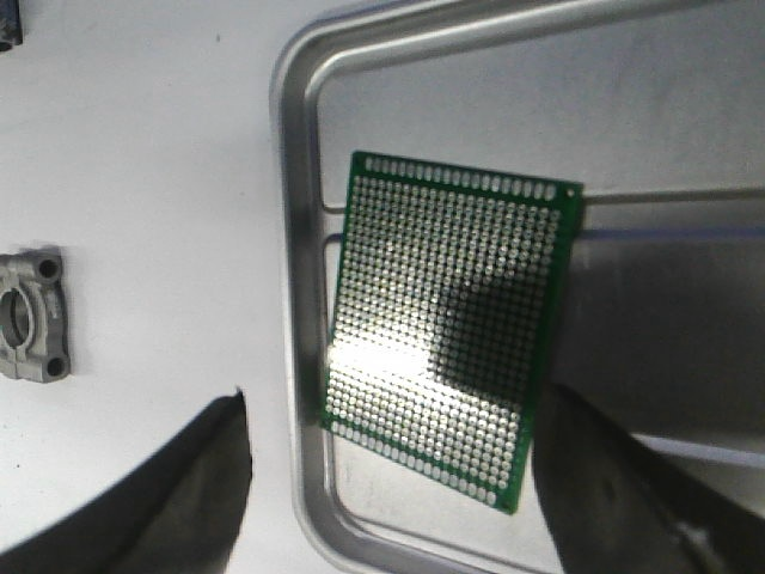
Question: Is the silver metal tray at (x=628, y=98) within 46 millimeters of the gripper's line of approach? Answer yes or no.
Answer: no

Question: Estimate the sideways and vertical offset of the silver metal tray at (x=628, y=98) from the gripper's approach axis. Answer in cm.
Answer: You'd move 5 centimeters right and 6 centimeters up.

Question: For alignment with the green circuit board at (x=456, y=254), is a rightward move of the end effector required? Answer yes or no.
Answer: yes

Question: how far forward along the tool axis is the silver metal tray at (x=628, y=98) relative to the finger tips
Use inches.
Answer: Approximately 1 inch.

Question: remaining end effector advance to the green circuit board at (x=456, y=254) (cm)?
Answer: About 4 centimeters.

